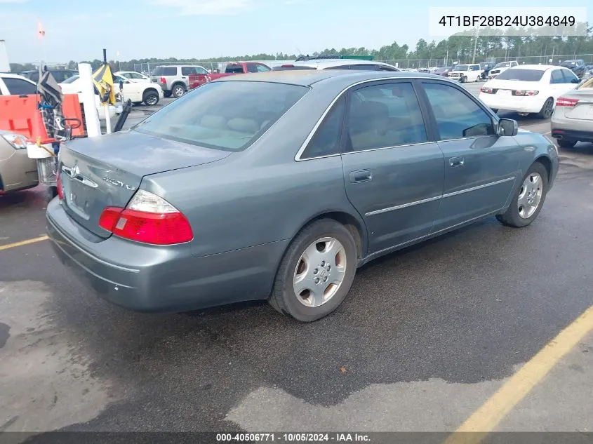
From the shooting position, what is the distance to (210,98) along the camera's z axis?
3.64 metres

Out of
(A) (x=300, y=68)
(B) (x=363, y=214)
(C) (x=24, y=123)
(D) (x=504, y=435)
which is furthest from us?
(A) (x=300, y=68)

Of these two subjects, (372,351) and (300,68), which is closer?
(372,351)

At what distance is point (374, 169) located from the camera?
3297mm

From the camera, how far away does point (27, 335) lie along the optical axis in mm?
3098

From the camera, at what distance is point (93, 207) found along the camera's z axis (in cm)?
279

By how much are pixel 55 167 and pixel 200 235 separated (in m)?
3.99

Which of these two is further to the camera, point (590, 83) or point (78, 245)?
point (590, 83)

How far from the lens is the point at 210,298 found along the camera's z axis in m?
2.74

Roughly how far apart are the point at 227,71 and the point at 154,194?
22.9 meters

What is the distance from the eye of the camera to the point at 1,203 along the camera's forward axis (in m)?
6.11

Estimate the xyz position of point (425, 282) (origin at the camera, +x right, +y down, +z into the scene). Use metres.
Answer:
(1.03, 0.48, 3.89)

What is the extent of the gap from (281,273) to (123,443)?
1.24m

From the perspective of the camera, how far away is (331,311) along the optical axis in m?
3.35

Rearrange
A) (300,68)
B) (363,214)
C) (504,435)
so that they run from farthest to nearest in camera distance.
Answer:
(300,68), (363,214), (504,435)

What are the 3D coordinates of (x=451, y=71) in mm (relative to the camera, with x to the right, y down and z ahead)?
(11823, -11449, 37219)

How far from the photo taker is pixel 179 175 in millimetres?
2553

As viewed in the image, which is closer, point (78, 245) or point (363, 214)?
point (78, 245)

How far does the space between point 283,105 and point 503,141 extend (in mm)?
2367

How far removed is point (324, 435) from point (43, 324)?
205cm

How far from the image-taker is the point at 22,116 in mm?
8344

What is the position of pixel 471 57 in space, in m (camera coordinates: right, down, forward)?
(22.09, -20.76, 61.72)

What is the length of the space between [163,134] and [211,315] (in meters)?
1.29
